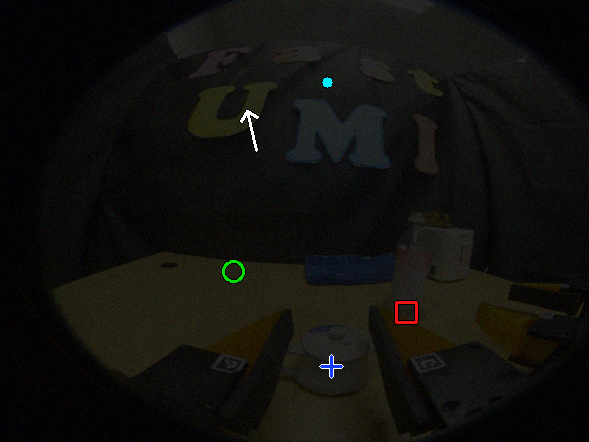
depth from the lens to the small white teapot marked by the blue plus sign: 11.2cm
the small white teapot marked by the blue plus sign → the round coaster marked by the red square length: 23.8cm
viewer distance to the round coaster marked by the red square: 27.0cm
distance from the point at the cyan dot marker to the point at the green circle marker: 93.9cm
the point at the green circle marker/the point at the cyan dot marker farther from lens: the point at the cyan dot marker
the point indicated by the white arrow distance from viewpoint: 65.1cm
